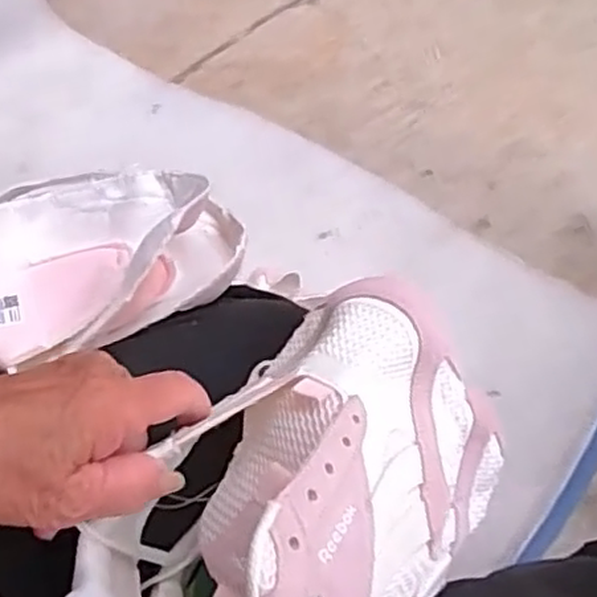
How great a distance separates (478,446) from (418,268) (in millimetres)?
458

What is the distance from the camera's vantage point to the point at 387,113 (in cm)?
100.6

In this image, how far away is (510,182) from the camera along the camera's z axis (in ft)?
3.15

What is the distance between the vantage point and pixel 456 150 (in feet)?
3.21

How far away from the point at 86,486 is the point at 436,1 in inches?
40.51

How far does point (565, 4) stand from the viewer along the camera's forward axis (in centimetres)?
113.3

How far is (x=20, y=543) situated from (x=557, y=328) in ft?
2.19

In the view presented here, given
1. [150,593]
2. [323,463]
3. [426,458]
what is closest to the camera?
[323,463]

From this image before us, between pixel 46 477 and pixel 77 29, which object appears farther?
pixel 77 29

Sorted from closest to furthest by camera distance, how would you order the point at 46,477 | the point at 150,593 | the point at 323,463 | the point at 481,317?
1. the point at 46,477
2. the point at 323,463
3. the point at 150,593
4. the point at 481,317

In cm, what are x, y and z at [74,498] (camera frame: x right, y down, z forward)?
(-8.6, 7.5, 28.6)

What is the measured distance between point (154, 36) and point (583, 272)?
0.67 metres

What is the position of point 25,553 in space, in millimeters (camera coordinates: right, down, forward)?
(-123, 113, 334)

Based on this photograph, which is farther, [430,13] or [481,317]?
[430,13]

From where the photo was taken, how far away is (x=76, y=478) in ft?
0.94

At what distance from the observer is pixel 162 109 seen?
3.249ft

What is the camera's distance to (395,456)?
13.28 inches

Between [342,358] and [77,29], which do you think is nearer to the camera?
[342,358]

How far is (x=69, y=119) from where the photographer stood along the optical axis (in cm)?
96.6

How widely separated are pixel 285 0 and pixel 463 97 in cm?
31.9

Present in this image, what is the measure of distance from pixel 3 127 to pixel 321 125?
43.8cm

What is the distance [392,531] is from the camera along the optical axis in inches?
12.51

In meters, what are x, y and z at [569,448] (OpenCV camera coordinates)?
(0.261, 0.141, 0.789)
